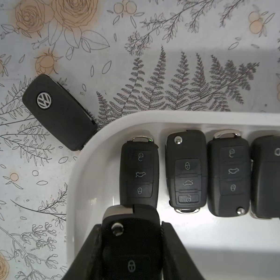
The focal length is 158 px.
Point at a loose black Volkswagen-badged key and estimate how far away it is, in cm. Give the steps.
Pixel: (58, 113)
Edge pixels: (45, 127), (74, 97)
Span in pixels = sqrt((74 - 45)^2 + (127 - 97)^2) = 42 px
Physical span ≈ 3.4 cm
Distance = focal length * physical span / span in pixels = 158 * 3.4 / 42 = 12.8 cm
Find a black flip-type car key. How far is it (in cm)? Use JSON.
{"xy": [129, 257], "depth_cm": 7.7}
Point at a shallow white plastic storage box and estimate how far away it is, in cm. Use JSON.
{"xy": [76, 184], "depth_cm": 8.6}
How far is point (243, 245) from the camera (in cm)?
15.3
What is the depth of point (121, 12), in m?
0.13
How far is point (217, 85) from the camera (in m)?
0.14
